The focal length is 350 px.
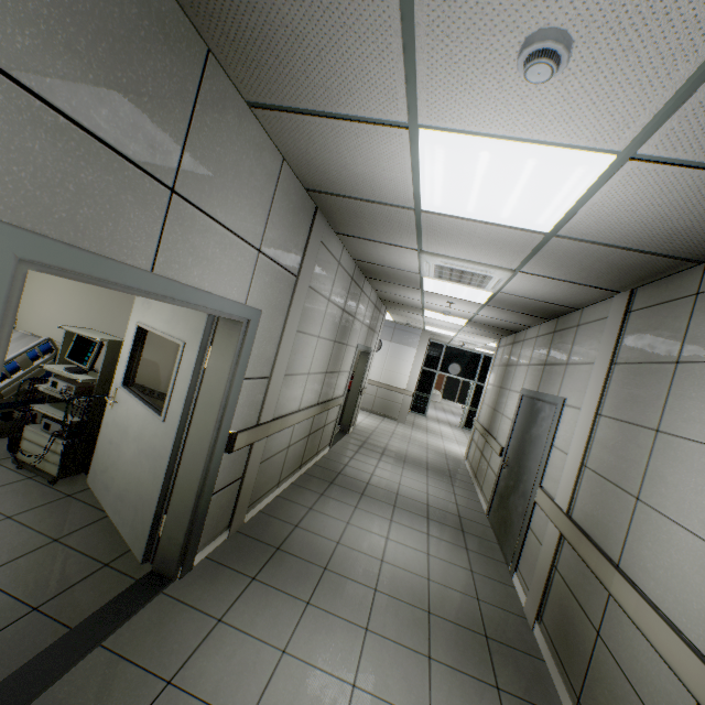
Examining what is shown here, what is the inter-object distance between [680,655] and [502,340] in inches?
293

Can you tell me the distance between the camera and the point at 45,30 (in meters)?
1.10

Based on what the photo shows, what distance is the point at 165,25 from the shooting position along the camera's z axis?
1467 millimetres

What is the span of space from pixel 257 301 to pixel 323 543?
105 inches

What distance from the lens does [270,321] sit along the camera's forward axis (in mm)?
3102

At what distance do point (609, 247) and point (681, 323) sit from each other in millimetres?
722

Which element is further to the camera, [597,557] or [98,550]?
[98,550]

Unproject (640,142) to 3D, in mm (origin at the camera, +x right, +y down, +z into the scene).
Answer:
(1262, -920, 1545)

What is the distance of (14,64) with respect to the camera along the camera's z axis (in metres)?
1.05

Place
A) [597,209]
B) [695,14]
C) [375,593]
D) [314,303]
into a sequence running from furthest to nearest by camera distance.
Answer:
[314,303], [375,593], [597,209], [695,14]

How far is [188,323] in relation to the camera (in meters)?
2.87

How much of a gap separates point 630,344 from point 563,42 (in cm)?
272

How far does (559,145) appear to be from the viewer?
170 centimetres

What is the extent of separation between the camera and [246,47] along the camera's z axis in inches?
63.4

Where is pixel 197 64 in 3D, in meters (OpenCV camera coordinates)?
(-0.73, -1.36, 1.67)

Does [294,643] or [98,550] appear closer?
[294,643]

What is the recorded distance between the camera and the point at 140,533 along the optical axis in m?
2.82

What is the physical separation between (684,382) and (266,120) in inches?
123

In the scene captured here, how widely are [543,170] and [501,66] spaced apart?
2.35 ft

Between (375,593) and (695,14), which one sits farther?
(375,593)

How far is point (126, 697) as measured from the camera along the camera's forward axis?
186cm

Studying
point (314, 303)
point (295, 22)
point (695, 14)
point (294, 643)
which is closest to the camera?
point (695, 14)

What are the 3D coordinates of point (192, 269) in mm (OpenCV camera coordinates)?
(-909, -472, 1999)
